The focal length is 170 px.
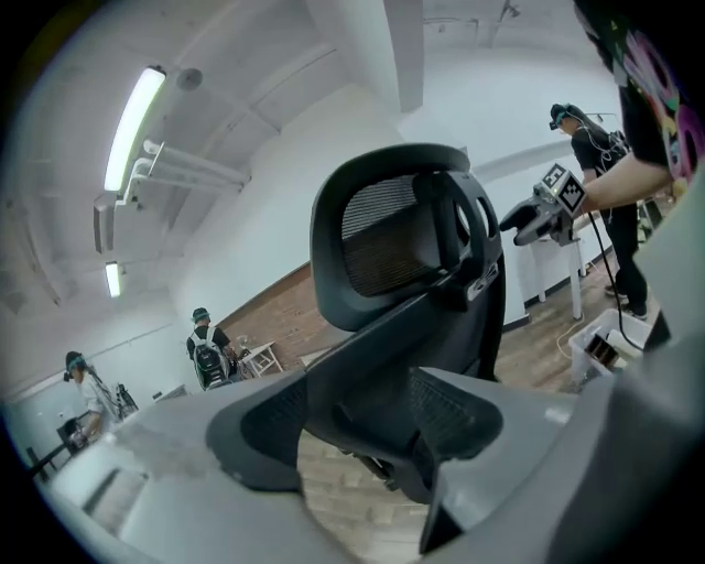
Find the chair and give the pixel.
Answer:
(408, 277)

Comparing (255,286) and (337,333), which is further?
(255,286)

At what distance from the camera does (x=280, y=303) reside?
6.660 feet

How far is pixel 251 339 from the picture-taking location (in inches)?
91.46

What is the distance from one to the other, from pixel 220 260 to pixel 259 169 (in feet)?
4.660

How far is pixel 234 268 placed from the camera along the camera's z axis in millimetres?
2014

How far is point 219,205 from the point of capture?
1.879 meters

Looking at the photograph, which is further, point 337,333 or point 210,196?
point 210,196

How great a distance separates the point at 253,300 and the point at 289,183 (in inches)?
63.68

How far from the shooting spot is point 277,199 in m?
1.638

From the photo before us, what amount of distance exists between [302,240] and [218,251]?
5.044 feet

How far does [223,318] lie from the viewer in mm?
2329

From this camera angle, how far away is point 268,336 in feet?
7.259

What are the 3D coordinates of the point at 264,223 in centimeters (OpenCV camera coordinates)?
(-106.6, -70.1, 173.7)

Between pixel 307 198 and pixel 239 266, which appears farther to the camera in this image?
pixel 239 266

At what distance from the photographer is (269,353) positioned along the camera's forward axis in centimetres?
210.0

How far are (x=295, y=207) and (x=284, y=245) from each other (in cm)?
42.4

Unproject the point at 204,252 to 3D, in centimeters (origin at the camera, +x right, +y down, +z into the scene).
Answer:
(-250.0, -49.6, 215.2)
